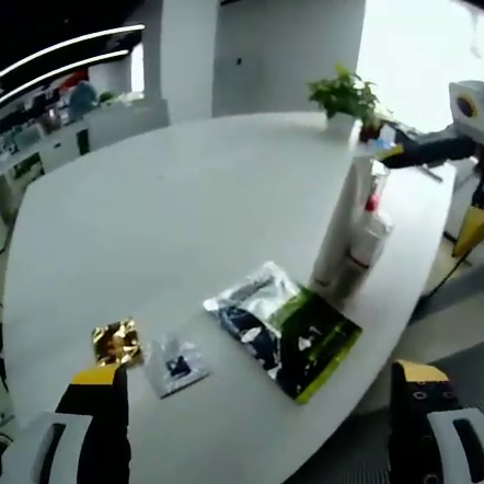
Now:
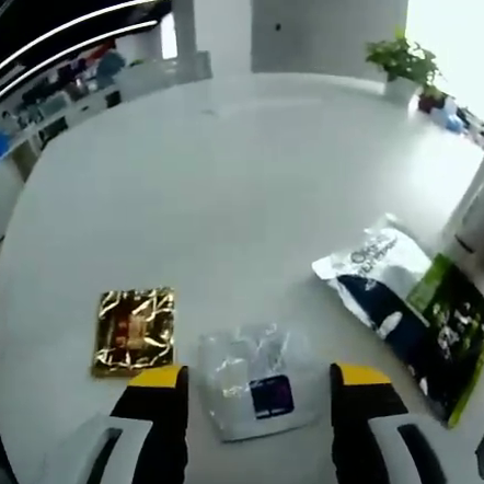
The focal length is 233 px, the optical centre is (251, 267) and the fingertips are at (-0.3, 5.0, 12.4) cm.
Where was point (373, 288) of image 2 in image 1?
[241, 314]
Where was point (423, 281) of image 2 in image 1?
[282, 308]
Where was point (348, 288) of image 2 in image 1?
[224, 315]
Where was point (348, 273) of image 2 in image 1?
[227, 306]
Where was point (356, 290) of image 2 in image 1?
[229, 316]
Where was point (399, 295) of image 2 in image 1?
[259, 317]
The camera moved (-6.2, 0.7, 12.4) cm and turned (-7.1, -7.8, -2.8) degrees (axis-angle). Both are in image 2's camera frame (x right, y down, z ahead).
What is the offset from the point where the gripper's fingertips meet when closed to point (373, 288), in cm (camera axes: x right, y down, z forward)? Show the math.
Same point in image 1: (241, 314)
Lens distortion: too large to triangulate
Depth ≈ 14.6 cm
Right of the camera ≈ 8.6 cm
Down from the camera ≈ 1.5 cm
From the fingertips = (right, down, depth) − fingertips = (8.6, 1.5, 14.6) − (-0.3, 5.0, 12.4) = (8.9, -3.5, 2.2) cm
If I closed now, would that point be between the fingertips? no
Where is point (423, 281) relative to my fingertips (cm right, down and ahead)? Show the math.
Same point in image 1: (282, 308)
Lens distortion: too large to triangulate
Depth ≈ 14.6 cm
Right of the camera ≈ 13.5 cm
Down from the camera ≈ 1.1 cm
From the fingertips = (right, down, depth) − fingertips = (13.5, 1.1, 14.6) − (-0.3, 5.0, 12.4) = (13.8, -3.9, 2.2) cm
If I closed now, would that point be between the fingertips? no
